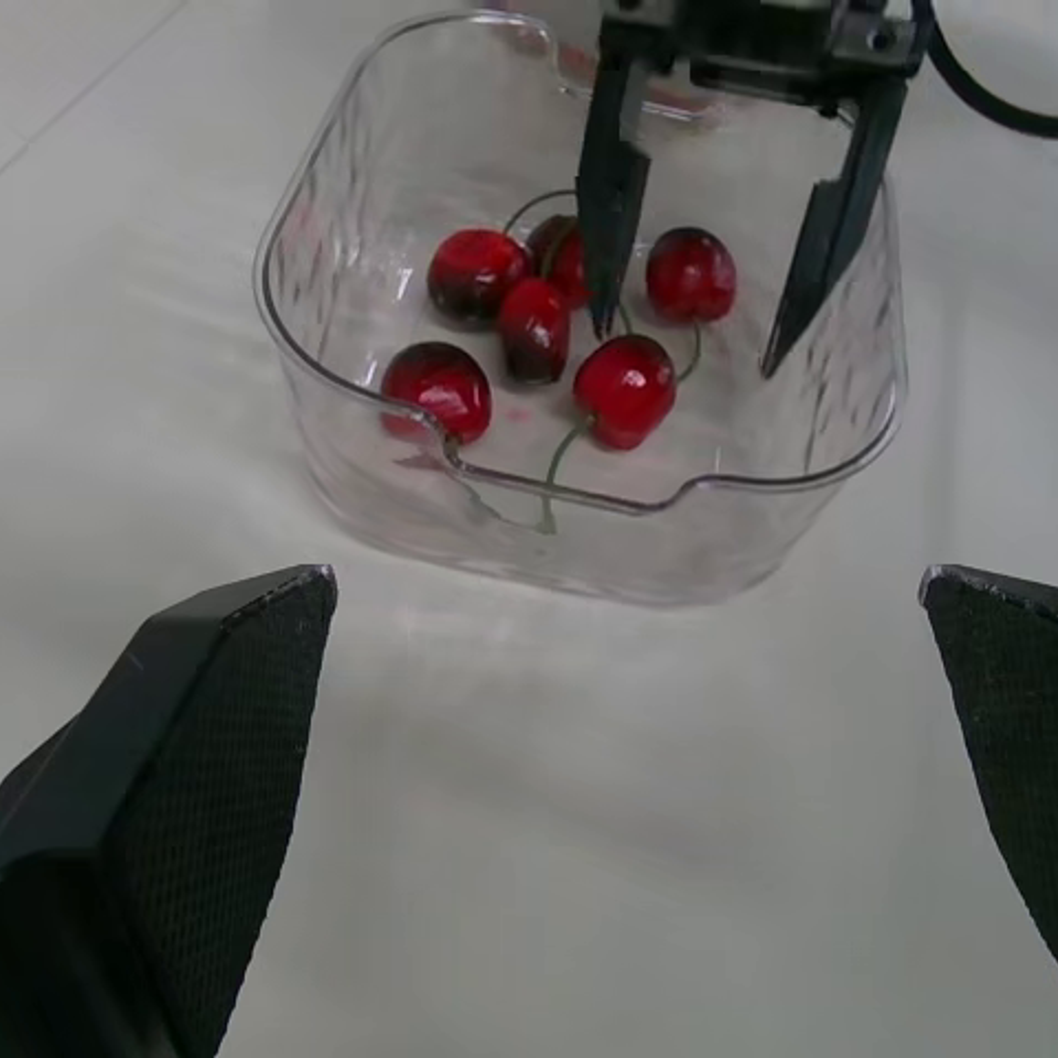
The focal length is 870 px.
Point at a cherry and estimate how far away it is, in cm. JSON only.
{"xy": [688, 265], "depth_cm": 28.5}
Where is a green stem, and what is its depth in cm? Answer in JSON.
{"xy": [545, 199], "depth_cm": 31.5}
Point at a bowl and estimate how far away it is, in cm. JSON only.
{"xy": [477, 508], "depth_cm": 23.6}
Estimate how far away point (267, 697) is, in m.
0.080
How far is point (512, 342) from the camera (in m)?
0.264
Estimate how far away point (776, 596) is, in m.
0.255
